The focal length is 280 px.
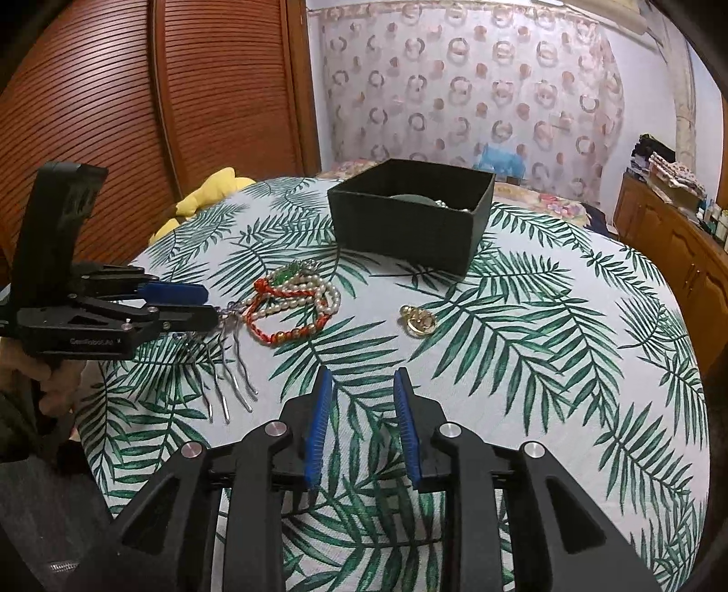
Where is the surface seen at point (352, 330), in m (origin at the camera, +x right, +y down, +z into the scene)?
(-0.007, 0.015, 0.184)

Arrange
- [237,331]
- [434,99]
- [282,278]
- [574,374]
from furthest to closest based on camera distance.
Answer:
[434,99] > [282,278] > [237,331] > [574,374]

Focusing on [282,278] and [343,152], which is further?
[343,152]

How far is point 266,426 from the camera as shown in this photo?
0.254 feet

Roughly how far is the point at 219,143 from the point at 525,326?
1.17 metres

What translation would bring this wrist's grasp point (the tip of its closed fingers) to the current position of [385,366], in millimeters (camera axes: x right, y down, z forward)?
(12, -2, 32)

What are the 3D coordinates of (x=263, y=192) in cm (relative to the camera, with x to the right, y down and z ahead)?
(-17.1, -19.8, 43.3)

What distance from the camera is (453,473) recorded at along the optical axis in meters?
0.06

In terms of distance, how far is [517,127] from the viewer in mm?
1443

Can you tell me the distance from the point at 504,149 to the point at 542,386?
207.8 centimetres

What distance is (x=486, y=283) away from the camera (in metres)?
0.21

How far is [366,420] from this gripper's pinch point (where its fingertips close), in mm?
23

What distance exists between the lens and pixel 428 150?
72.99 inches

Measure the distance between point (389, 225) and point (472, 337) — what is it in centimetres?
11.0

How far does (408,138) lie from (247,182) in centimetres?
161.3

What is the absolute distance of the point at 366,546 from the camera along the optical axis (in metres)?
0.09

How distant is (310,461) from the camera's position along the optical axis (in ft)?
0.23

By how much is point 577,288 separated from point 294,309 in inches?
9.44

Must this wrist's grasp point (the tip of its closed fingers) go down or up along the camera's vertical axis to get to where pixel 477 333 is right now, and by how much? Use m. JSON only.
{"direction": "up", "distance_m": 0.019}

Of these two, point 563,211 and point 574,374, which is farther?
point 563,211

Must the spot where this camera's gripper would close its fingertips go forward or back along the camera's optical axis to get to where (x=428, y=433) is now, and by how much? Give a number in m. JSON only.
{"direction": "back", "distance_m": 0.050}

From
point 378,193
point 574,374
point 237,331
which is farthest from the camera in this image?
point 378,193

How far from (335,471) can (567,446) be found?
4.86 inches

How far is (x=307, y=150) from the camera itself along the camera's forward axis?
138.2 centimetres

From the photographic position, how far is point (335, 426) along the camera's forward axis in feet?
0.45

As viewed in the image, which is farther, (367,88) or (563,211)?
(367,88)

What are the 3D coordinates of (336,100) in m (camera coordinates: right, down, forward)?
(-0.220, -1.707, 1.850)
